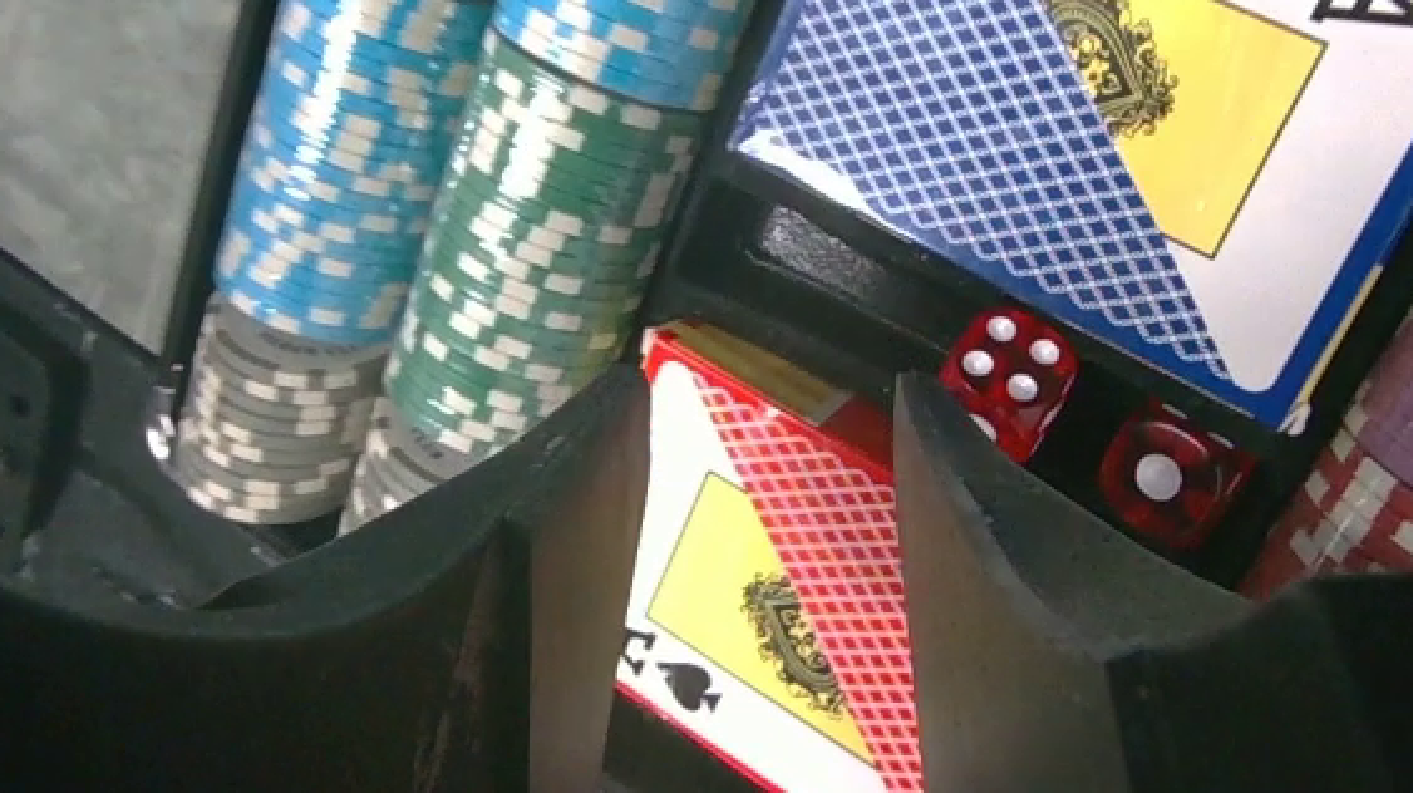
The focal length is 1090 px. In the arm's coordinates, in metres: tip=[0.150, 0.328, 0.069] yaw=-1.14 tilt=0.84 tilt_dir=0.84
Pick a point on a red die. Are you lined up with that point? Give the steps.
Red die: pixel (1005, 375)
Spot straight below the gripper: (870, 341)
Error right in the picture ≈ 0.026 m
Error up in the picture ≈ -0.002 m
Picture right, in the arm's axes = (cos(yaw), sin(yaw)) = (cos(-1.14), sin(-1.14)) = (0.418, -0.909)
Picture up, in the arm's axes = (-sin(yaw), cos(yaw)) = (0.909, 0.418)
Move = error right · picture right + error up · picture up = 0.026 · (0.418, -0.909) + (-0.002) · (0.909, 0.418) = (0.009, -0.024) m
Target = tip + move = (0.150, 0.328) + (0.009, -0.024) = (0.159, 0.304) m
Distance to move = √(0.009² + (-0.024)²) = 0.026 m
Lined up (within 0.02 m)? 0.026 ≥ 0.02, so no
